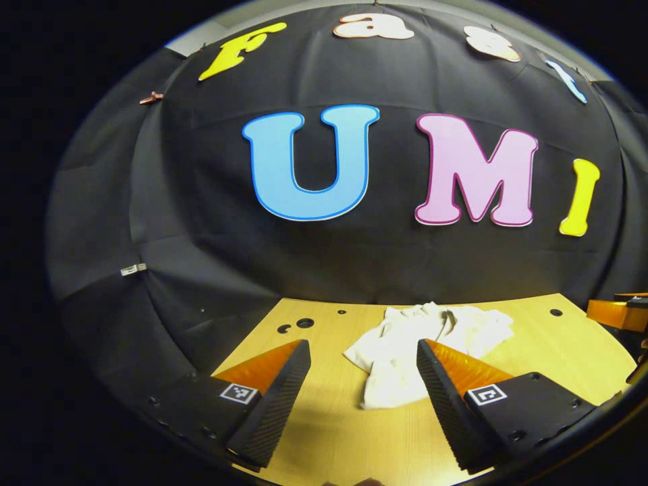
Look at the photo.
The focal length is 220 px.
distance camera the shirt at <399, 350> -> About 427 mm
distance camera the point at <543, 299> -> About 448 mm
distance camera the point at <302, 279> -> About 663 mm
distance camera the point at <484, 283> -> About 492 mm
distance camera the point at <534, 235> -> About 386 mm
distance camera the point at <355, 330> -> About 544 mm
